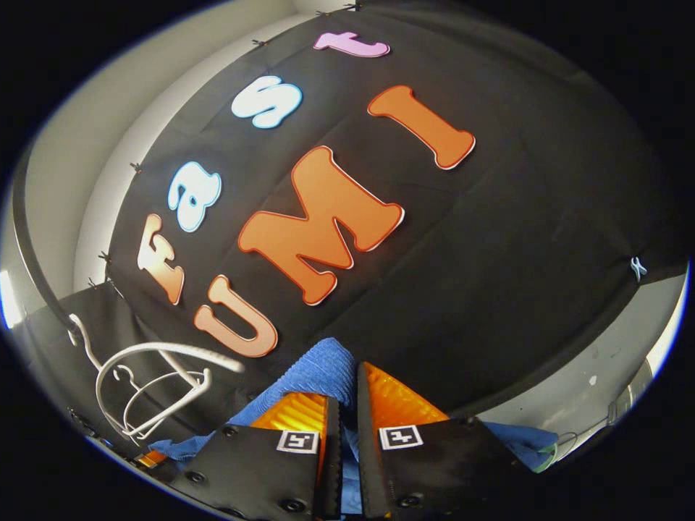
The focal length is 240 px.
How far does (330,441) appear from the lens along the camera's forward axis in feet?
0.208

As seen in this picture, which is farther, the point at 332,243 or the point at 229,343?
the point at 229,343

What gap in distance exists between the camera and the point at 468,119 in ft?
1.527

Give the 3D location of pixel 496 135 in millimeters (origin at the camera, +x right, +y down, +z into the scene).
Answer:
(428, -405, 464)

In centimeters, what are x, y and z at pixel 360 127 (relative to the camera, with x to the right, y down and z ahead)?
(3.8, -39.6, 51.7)

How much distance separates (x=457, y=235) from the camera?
21.90 inches

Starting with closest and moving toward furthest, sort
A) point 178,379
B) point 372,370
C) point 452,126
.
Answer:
point 372,370 → point 452,126 → point 178,379

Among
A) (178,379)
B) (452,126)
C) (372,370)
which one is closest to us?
(372,370)

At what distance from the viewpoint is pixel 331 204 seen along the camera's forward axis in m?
0.575

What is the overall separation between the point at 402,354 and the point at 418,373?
0.129 meters

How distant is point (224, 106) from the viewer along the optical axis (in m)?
0.549

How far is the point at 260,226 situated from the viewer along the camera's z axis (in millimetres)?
612

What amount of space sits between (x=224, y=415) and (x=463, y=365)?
3.002 ft

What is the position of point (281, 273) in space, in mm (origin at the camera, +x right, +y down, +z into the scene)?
(-187, 40, 636)

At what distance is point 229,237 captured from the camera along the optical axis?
0.632m

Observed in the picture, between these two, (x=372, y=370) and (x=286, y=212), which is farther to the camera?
(x=286, y=212)

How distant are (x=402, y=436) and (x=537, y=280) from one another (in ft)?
2.502

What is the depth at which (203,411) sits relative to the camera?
1.873 ft

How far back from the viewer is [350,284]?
2.042 ft

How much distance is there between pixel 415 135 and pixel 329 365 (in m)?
0.611

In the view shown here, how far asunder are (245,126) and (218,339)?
0.840 m

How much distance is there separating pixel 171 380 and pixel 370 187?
100.4cm

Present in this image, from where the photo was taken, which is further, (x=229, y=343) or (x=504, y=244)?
(x=229, y=343)
